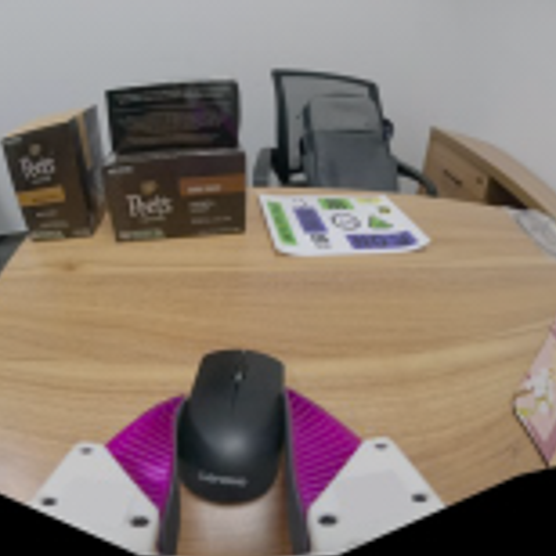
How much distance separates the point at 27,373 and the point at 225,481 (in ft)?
0.627

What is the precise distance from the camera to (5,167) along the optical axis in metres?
1.181

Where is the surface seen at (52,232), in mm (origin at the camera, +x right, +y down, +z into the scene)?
(-269, -56, 307)

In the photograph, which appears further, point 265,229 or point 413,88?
point 413,88

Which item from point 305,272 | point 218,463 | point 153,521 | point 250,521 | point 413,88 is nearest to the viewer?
point 153,521

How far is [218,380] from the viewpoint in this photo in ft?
0.474

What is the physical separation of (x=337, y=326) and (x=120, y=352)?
0.574 ft

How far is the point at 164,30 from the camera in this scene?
99.6 cm

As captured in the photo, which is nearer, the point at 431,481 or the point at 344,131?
the point at 431,481

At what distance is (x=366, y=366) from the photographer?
230mm

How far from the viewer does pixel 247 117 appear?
134.3 cm

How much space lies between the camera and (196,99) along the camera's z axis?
0.840 ft

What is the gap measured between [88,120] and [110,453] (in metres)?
0.346

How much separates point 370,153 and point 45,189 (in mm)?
949

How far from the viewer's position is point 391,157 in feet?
3.236

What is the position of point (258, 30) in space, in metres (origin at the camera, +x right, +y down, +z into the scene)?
(-0.046, -1.095, 1.075)

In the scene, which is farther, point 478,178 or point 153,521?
point 478,178

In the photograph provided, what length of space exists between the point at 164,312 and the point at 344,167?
85.3 centimetres

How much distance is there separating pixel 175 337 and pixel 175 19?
143.5cm

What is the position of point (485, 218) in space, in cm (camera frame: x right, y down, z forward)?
(38.2, -10.6, 47.3)

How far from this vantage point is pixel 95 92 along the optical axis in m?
1.104

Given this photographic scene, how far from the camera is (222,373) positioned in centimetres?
15.0

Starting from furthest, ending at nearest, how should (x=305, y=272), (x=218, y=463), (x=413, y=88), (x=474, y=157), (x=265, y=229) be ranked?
(x=413, y=88), (x=474, y=157), (x=265, y=229), (x=305, y=272), (x=218, y=463)
